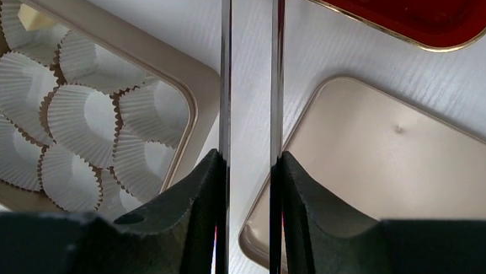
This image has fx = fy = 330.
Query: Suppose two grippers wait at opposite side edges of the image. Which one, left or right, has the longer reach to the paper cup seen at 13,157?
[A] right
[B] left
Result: [A]
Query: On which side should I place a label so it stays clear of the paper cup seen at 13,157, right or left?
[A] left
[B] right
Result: [B]
